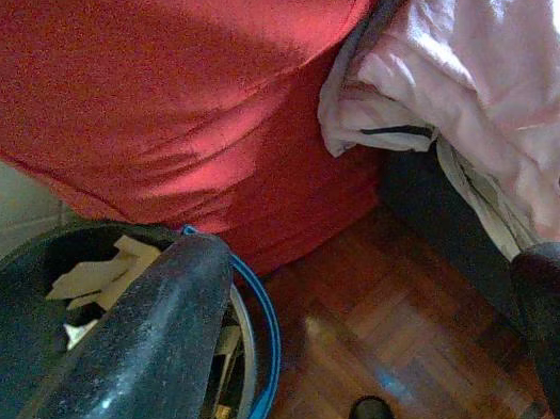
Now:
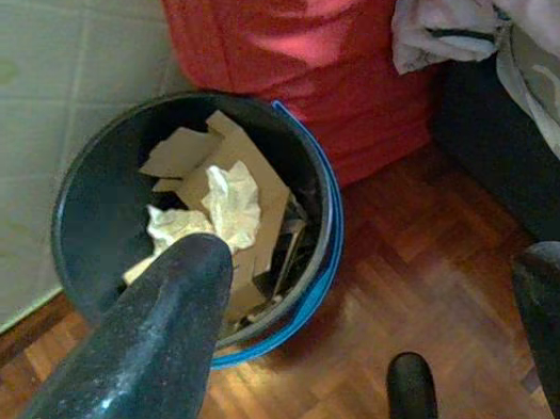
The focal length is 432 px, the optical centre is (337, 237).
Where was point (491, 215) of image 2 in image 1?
[448, 280]
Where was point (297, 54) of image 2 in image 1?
[200, 186]
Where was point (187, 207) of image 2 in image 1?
hidden
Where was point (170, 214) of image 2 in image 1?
hidden
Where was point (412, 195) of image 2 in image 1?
[364, 262]
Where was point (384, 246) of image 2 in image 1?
[337, 322]
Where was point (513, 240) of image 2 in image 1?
[472, 306]
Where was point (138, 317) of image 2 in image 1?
on the gripper
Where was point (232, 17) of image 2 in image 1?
[105, 179]
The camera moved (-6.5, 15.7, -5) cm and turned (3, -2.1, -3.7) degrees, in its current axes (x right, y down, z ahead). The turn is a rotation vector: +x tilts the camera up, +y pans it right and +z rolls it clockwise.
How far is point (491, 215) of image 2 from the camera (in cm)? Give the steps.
Match in image 1: (448, 280)
Lens distortion: small
Without the rotation = (448, 280) rotated by (-3, 2.1, 3.7) degrees = (462, 311)
Parallax in y = 311 − 215 = 96 px
Pixels from centre = 311 − 237 = 74 px
Depth = (focal length × move down − pixels from centre × move ahead) ÷ parallax = (432 × 15.7 − 74 × (-5)) ÷ 96 = (6782.4 − (-370)) ÷ 96 = 7152.4 ÷ 96 = 74.5 cm
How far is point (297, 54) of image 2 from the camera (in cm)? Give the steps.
Match in image 1: (200, 186)
Lens distortion: small
Without the rotation = (200, 186) rotated by (-3, 2.1, 3.7) degrees = (221, 201)
Parallax in y = 201 − 54 = 147 px
Pixels from centre = 201 − 237 = -36 px
Depth = (focal length × move down − pixels from centre × move ahead) ÷ parallax = (432 × 15.7 − (-36) × (-5)) ÷ 147 = (6782.4 − 180) ÷ 147 = 6602.4 ÷ 147 = 44.9 cm
